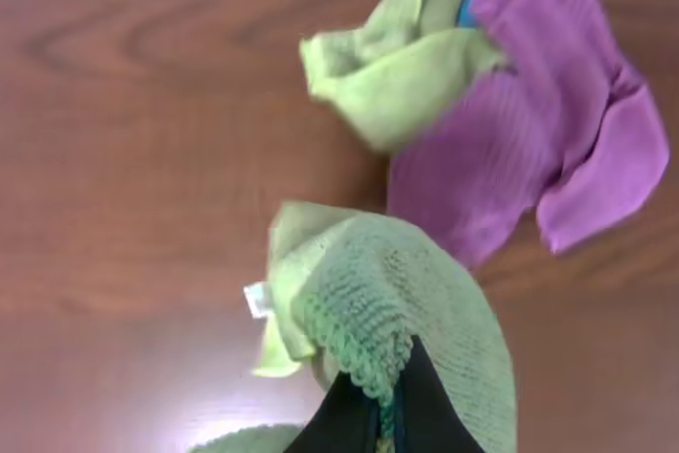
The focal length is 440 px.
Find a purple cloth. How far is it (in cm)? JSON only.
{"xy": [548, 140], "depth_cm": 31.5}
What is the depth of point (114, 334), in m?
0.37
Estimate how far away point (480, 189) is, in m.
0.32
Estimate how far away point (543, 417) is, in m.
0.36
